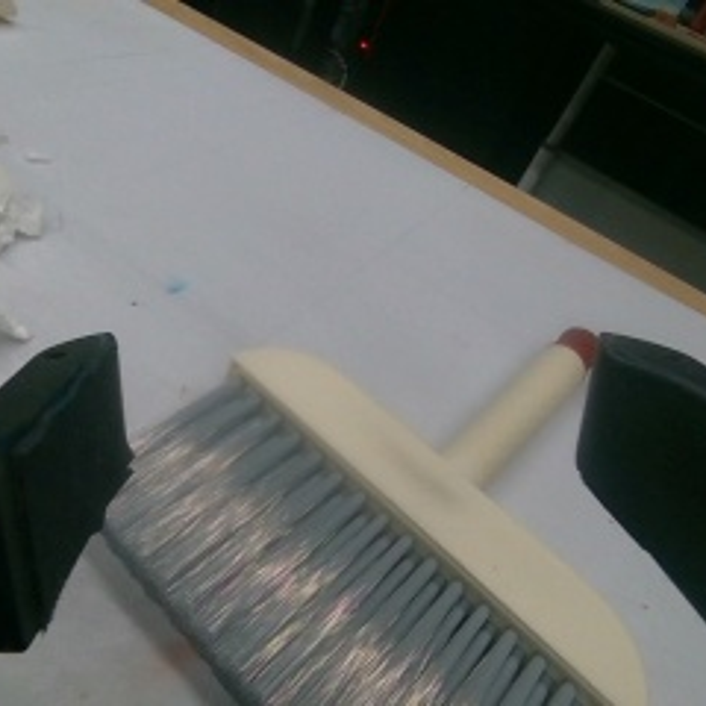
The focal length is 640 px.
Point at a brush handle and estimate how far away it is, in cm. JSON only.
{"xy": [548, 380], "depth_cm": 29.5}
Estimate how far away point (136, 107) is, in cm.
39.1
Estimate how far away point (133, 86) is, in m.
0.412
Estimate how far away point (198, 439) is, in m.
0.202
